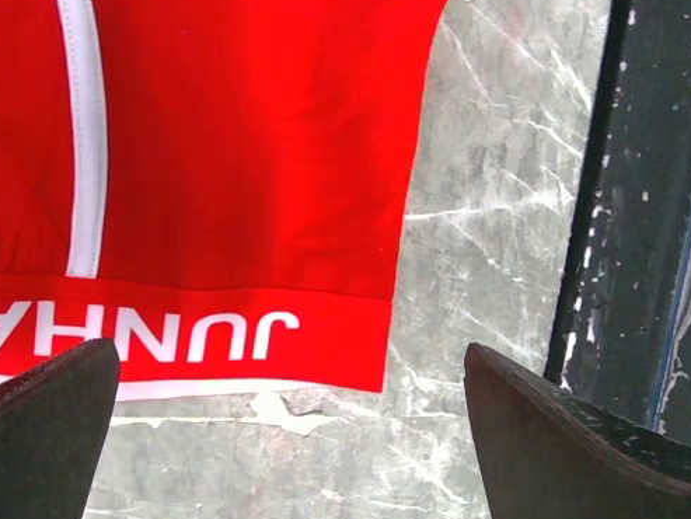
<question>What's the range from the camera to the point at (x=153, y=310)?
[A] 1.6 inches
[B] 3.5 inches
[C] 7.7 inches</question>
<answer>[C] 7.7 inches</answer>
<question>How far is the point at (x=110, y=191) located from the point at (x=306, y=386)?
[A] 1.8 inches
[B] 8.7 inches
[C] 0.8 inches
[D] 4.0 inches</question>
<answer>[D] 4.0 inches</answer>
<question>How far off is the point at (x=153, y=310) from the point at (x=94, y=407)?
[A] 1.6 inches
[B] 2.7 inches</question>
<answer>[B] 2.7 inches</answer>
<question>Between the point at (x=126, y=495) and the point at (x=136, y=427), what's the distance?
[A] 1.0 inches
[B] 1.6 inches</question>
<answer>[A] 1.0 inches</answer>
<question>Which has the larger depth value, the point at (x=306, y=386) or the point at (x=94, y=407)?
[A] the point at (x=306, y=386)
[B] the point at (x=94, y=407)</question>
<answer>[A] the point at (x=306, y=386)</answer>
